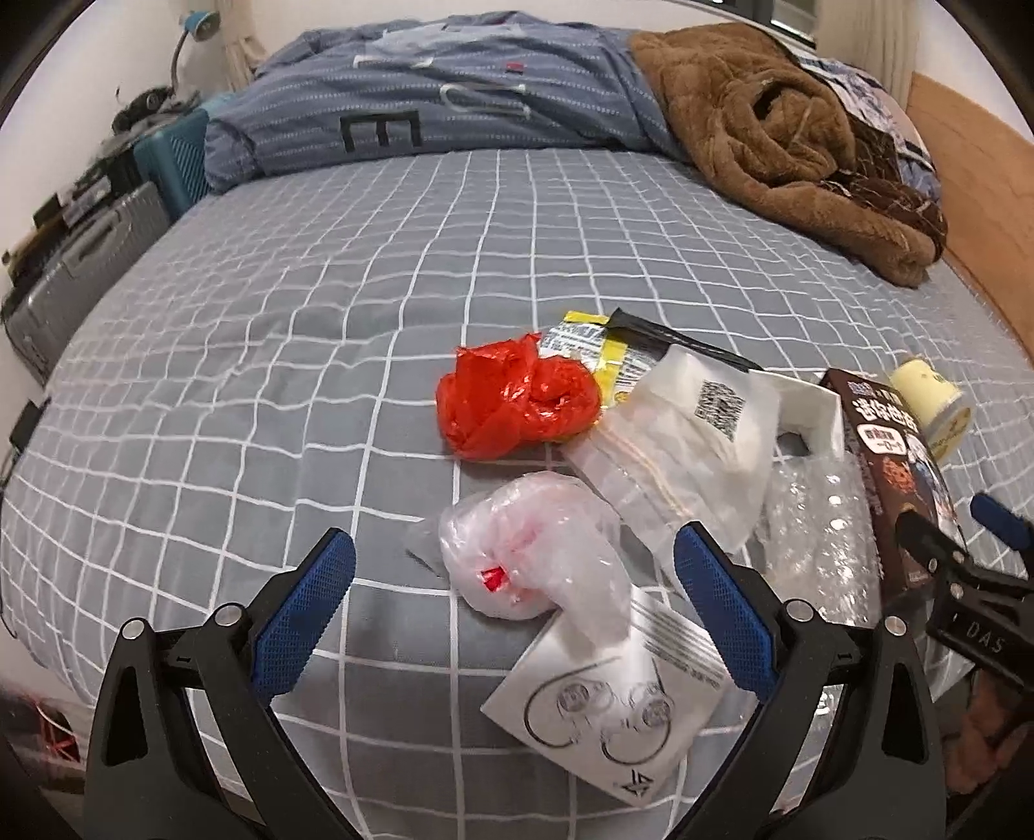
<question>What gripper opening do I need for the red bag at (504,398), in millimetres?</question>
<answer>Looks like 47 mm.</answer>
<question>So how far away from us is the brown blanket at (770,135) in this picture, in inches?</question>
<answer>Around 17.1 in.</answer>
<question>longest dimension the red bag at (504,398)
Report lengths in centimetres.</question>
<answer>I'd say 7.4 cm.</answer>
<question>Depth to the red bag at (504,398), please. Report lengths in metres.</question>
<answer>Around 0.169 m.</answer>
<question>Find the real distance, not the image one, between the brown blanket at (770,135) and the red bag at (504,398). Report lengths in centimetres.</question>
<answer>Estimated: 70.9 cm.</answer>
